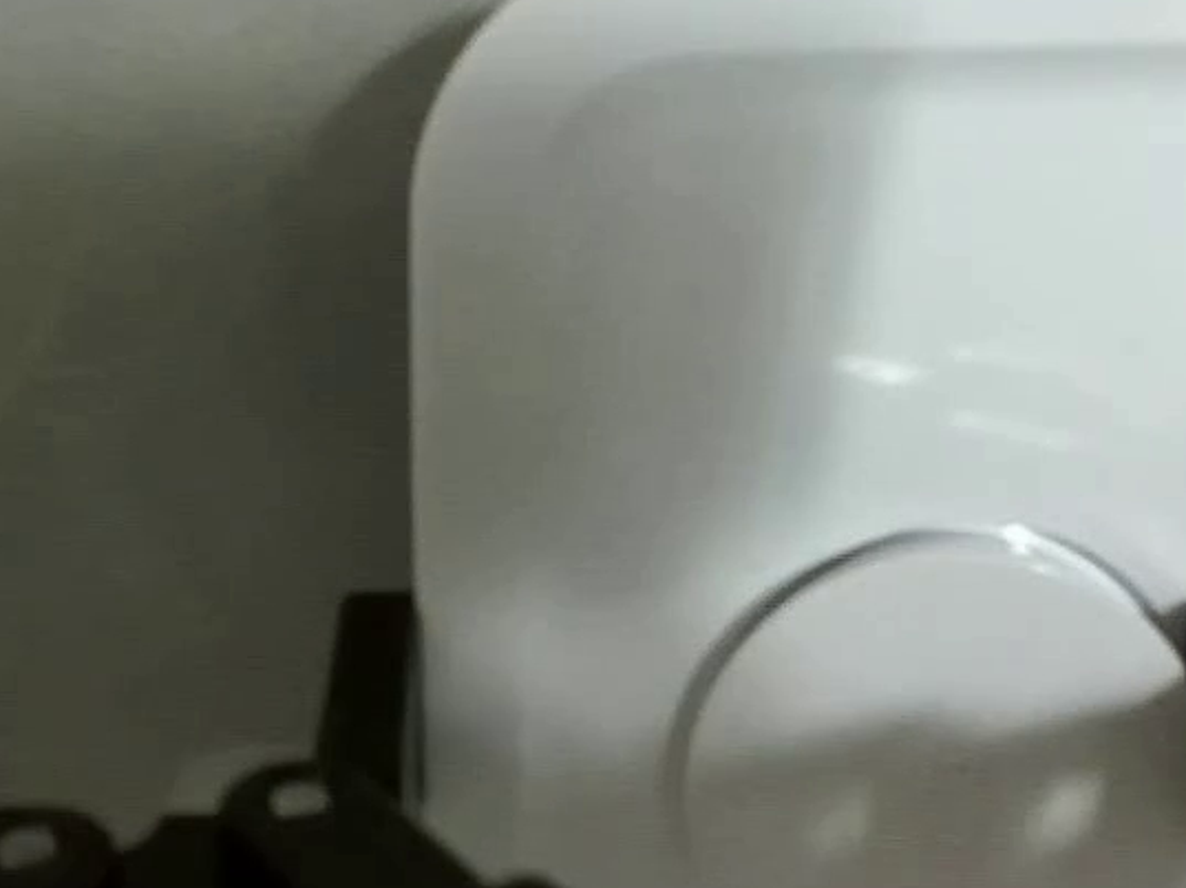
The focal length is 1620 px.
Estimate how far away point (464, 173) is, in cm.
15.2
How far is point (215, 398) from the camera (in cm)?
19.1
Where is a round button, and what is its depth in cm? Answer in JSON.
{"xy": [939, 752], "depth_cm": 16.4}
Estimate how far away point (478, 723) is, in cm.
16.7
